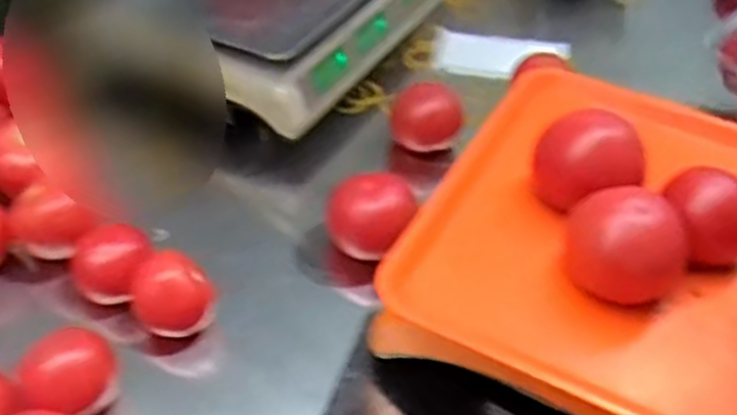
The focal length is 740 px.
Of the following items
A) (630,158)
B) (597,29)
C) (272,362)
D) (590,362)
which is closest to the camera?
(590,362)

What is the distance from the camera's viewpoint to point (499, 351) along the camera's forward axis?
41.7cm

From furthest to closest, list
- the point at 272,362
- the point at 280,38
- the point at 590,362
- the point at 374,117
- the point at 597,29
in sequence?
the point at 597,29 → the point at 374,117 → the point at 280,38 → the point at 272,362 → the point at 590,362

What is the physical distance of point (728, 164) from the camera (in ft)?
1.826

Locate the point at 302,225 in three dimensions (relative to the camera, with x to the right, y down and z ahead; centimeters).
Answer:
(-6.6, 1.8, 73.4)

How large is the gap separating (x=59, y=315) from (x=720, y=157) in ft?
1.797

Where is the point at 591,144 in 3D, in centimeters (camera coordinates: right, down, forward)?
(14.6, -4.1, 48.3)

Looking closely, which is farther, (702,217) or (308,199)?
(308,199)

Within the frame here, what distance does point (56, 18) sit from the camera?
709 millimetres

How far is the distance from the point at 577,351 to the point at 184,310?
0.904ft

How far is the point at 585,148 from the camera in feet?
1.590

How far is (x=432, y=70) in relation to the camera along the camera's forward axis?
82.4 cm

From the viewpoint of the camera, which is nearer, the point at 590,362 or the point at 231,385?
the point at 590,362

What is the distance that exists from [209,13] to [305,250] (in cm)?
25.2

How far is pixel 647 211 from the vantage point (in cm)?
42.3

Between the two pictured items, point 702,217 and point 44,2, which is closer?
point 702,217

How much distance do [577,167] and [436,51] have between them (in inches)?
15.30

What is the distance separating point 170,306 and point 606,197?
308mm

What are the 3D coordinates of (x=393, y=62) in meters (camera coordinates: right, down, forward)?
(0.028, -0.160, 0.816)

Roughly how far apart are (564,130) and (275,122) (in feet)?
0.896

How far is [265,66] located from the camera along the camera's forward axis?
2.113ft

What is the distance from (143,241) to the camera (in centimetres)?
57.1

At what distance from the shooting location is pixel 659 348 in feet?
1.420
